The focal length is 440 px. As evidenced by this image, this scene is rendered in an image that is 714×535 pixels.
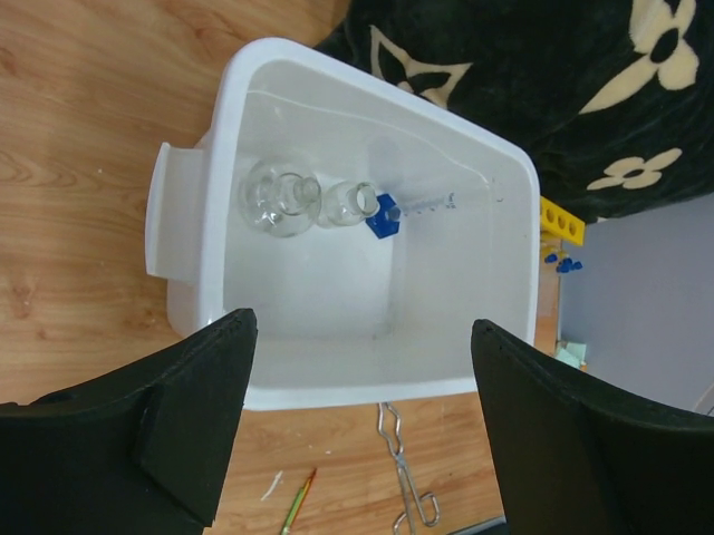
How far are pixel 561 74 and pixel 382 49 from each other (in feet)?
0.626

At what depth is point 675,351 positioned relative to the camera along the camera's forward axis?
0.721 m

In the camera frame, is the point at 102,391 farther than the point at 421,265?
No

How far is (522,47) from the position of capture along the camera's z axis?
408 mm

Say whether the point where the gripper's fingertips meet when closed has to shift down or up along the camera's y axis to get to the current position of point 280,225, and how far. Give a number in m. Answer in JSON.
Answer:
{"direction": "up", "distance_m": 0.061}

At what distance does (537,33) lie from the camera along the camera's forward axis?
39.6 centimetres

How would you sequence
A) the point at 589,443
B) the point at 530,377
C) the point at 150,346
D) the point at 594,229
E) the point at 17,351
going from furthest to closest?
the point at 594,229, the point at 150,346, the point at 17,351, the point at 530,377, the point at 589,443

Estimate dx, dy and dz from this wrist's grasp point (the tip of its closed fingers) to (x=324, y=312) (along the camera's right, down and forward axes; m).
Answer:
(-0.044, 0.028, 0.345)

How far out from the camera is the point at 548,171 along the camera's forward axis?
0.594 metres

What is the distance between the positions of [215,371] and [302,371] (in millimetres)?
226

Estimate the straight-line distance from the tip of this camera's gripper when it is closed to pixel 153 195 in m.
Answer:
0.178

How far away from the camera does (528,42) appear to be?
1.326 feet

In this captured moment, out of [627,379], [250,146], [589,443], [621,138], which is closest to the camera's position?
[589,443]

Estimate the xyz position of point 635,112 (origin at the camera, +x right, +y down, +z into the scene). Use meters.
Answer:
(0.295, -0.174, 0.469)

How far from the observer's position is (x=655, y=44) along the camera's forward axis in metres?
0.411

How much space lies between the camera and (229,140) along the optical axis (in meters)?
0.250

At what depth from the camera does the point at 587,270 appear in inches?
33.61

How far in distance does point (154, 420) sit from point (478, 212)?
1.469 feet

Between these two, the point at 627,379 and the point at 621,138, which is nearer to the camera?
the point at 621,138

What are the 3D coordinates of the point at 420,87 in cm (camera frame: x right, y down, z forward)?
(6.2, -20.5, 48.4)

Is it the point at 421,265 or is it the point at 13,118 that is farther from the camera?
the point at 421,265

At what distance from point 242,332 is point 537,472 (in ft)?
0.292

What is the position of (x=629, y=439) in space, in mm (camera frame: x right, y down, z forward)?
(37, 24, 61)

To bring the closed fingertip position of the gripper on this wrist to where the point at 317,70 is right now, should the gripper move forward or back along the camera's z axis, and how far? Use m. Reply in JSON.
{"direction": "forward", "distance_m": 0.138}

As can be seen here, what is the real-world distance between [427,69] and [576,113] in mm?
164

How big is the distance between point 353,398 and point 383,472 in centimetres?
29.7

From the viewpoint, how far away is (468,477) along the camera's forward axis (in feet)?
2.099
